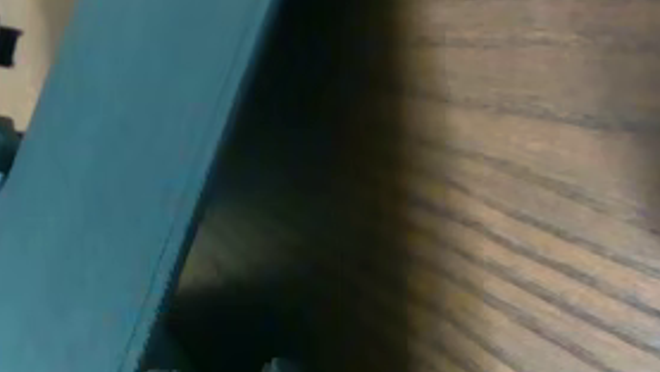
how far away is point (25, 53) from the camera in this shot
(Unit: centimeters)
About 59 centimeters.
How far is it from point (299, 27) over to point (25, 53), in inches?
About 19 inches.
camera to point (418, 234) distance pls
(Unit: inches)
About 6 inches.
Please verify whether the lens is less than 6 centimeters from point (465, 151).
Nope.
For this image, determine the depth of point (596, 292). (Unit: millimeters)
About 111 millimeters.
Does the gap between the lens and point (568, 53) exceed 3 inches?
Yep.
